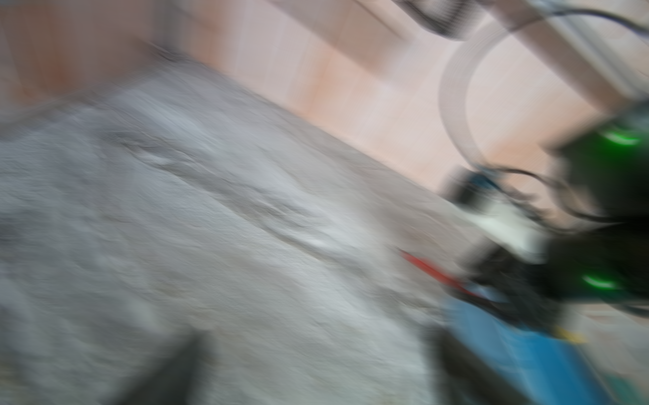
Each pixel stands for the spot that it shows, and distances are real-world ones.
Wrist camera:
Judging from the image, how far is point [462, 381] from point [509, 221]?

About 214mm, straight-line.

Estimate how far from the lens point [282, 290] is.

251mm from the camera.

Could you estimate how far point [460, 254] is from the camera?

Somewhere near 488mm.

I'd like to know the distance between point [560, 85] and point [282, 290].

Looks like 706mm.

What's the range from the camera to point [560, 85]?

Estimated at 497mm.

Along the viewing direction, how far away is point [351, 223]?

380mm from the camera.

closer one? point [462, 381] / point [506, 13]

Point [462, 381] is closest.

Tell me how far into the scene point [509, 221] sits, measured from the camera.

That's 226mm.

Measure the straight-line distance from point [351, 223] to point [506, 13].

Around 488mm, point to point.

